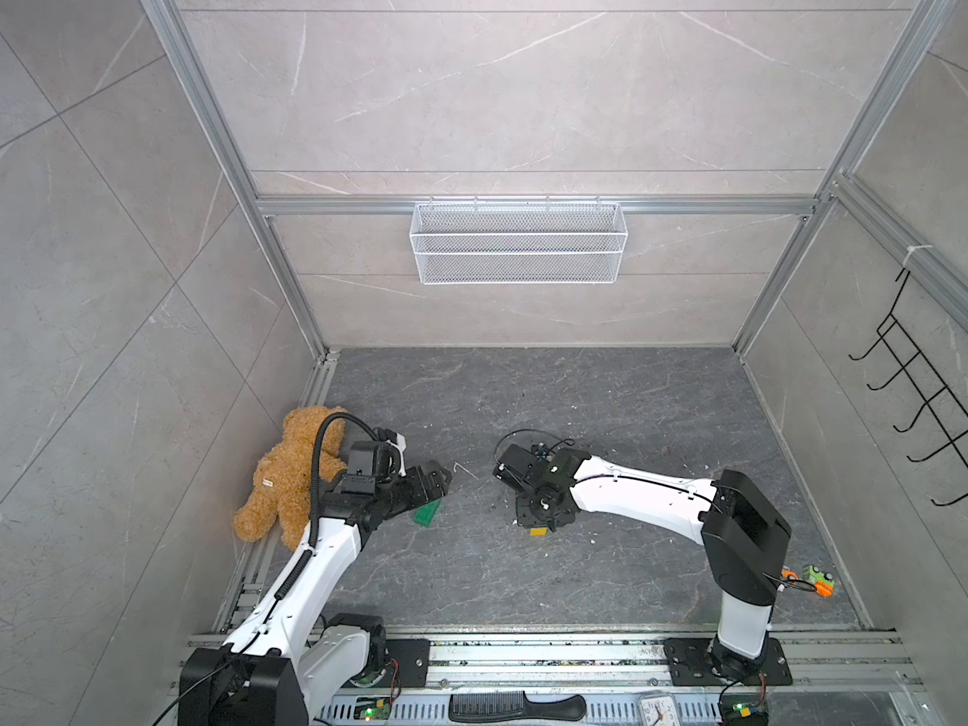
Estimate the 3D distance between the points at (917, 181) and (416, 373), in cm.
107.6
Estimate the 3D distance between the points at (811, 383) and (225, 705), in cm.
116.7
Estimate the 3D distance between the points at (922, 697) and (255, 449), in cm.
129.9
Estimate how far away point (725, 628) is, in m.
0.621
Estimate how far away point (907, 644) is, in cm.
77.1
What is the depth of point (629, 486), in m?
0.551
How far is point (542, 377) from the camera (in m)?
1.165
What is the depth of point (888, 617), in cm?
80.7
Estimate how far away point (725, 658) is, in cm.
65.9
